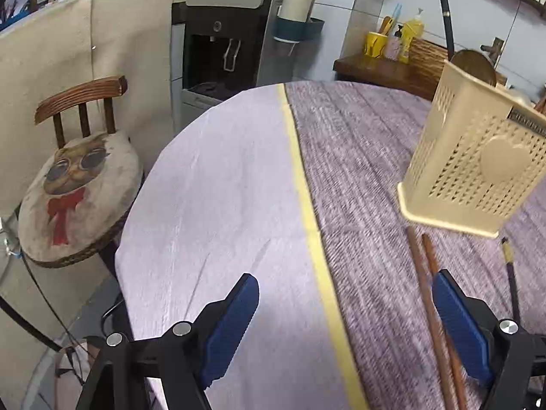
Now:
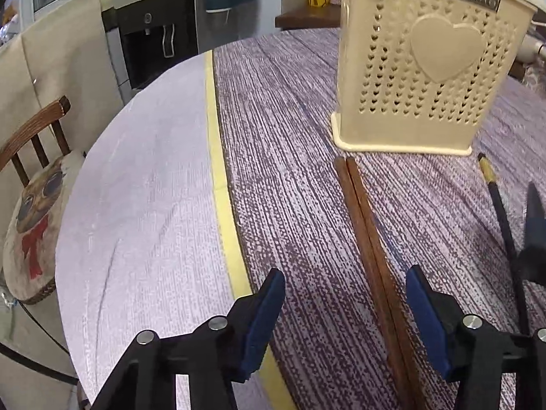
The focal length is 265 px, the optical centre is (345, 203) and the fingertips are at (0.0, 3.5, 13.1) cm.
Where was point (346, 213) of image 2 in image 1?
[409, 271]
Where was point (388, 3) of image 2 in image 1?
[476, 122]
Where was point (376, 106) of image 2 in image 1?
[442, 192]
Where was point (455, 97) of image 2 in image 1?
[498, 195]
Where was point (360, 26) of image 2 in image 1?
[451, 134]
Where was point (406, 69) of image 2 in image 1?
[471, 171]
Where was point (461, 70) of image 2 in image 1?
[508, 177]
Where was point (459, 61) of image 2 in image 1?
[509, 171]
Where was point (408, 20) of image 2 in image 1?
[485, 137]
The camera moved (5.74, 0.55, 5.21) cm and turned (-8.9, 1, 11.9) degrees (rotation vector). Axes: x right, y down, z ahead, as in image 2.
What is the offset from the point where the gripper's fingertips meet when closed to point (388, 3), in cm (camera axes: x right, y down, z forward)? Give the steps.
In image 1: (476, 122)
Lens distortion: too large to triangulate
Depth by eye ≈ 12.2 cm
Right of the camera ≈ 2.5 cm
Down from the camera ≈ -11.7 cm
Offset = (right, down, depth) - fingertips = (2.5, -11.7, 12.2) - (0.0, 3.5, 13.1) = (2.5, -15.2, -0.9) cm
Between the fingers? no
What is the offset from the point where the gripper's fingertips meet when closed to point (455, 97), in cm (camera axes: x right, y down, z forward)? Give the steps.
In image 1: (498, 195)
Lens distortion: too large to triangulate
Depth by eye ≈ 18.1 cm
Right of the camera ≈ 8.6 cm
Down from the camera ≈ -8.2 cm
Offset = (right, down, depth) - fingertips = (8.6, -8.2, 18.1) - (0.0, 3.5, 13.1) = (8.6, -11.7, 5.0) cm
Between the fingers? no
